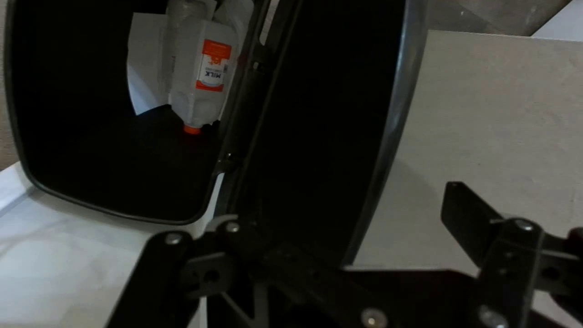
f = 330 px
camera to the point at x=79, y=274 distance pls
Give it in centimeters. Estimated at 45.4 cm.
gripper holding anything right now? nothing visibly gripped, jaws look open
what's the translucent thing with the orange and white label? It's a plastic milk jug.
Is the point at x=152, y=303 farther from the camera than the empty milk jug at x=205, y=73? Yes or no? no
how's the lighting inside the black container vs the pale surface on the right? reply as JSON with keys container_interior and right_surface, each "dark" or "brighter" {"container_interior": "dark", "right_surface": "brighter"}
